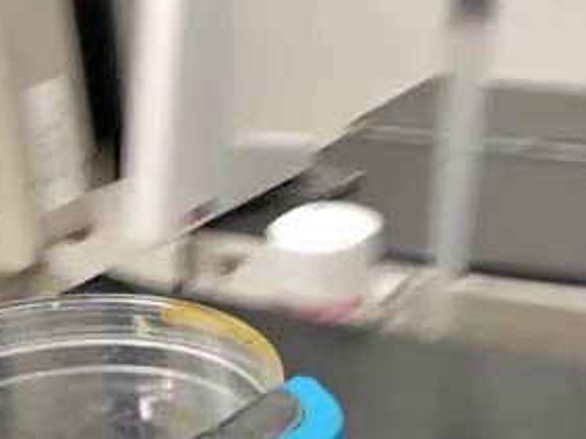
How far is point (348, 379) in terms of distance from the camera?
0.30 m

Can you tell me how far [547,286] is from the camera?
1.303 feet

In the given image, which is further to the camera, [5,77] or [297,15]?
[297,15]

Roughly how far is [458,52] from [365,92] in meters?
0.84

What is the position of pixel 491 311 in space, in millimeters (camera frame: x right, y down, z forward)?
(83, 38, 385)

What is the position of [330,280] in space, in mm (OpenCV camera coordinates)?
(14, 23, 362)

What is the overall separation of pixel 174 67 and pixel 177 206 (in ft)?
0.20

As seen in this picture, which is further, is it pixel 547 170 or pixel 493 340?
pixel 547 170

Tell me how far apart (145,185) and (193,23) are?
0.07m

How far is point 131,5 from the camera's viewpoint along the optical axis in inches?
16.91

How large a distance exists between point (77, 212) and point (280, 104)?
2.716ft

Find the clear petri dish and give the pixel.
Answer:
(38,417)

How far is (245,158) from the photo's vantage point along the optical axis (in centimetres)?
48.4

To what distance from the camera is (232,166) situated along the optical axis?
1.560ft

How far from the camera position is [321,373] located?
0.30 m

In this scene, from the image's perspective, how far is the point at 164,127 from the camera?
0.42 m

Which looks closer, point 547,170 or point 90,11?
point 90,11

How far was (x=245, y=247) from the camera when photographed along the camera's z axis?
1.504ft
